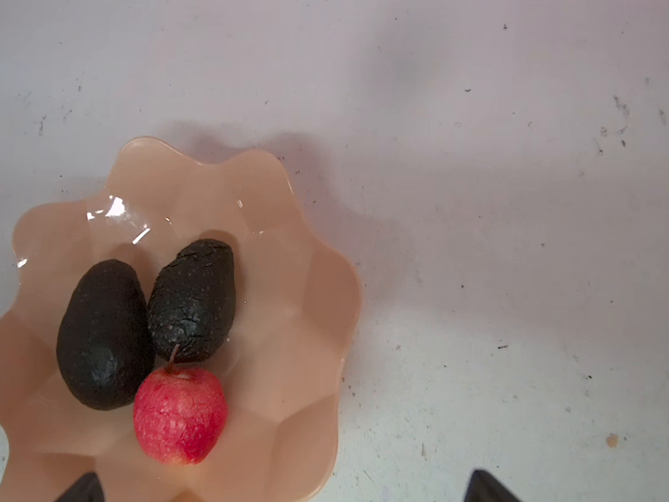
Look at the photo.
- If a tag for the gripper must sit beside it facing away from the avocado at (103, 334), should it go on the gripper's right or left side?
- right
- Would the left arm have the shorter reach to the red apple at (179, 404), if arms stood at the photo's left and right edges?
- yes
- Would swinging the camera left bring the glossy fruit bowl at (167, 199) closer to the middle of the image?
- yes
- To approach the avocado from its side facing away from the gripper, should you come in from the left or right, in the camera's view?
- left
- With the camera held level facing north, which way from centre lies the red apple, west or east?
- west
